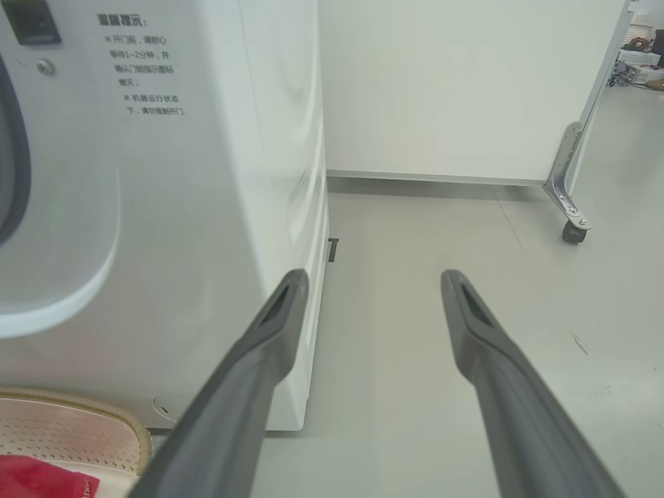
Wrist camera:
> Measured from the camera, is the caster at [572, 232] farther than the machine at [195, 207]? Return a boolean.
True
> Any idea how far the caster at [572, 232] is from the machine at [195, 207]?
About 80.2 cm
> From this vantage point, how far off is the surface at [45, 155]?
About 21.2 cm
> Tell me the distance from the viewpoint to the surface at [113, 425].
About 34.0 cm
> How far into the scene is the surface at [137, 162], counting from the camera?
About 19.3 cm
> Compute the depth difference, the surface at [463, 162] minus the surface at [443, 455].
About 39.7 cm
